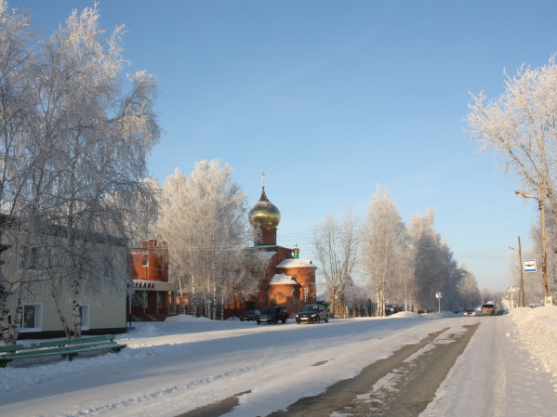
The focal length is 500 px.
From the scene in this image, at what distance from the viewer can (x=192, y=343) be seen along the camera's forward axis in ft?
64.4

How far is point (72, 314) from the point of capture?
1965cm

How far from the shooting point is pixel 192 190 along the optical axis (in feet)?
151

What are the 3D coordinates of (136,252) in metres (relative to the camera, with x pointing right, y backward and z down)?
(-6.68, -23.81, 2.06)

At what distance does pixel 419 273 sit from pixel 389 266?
11270 mm

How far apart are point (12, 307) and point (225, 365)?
1629 centimetres

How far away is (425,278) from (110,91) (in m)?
55.7

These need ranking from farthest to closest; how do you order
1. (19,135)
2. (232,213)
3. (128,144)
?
(232,213)
(128,144)
(19,135)

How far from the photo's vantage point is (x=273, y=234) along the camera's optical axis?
65828 mm

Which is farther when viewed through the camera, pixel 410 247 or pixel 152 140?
pixel 410 247

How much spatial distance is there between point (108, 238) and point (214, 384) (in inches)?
363

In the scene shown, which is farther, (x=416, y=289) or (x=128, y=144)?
(x=416, y=289)

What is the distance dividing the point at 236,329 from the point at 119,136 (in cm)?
1619

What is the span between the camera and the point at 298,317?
127 feet

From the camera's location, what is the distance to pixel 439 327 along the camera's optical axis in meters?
27.4

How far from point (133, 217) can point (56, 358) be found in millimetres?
5664

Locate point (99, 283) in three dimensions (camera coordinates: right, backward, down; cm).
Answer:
(-634, -1800, 268)

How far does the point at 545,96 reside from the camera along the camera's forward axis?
31737mm

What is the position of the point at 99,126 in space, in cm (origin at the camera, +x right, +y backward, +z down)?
(-650, -1847, -298)

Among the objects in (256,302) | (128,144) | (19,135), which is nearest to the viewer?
(19,135)

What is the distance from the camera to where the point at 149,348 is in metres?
17.1

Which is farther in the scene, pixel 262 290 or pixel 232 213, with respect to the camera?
pixel 262 290

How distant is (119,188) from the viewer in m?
17.9
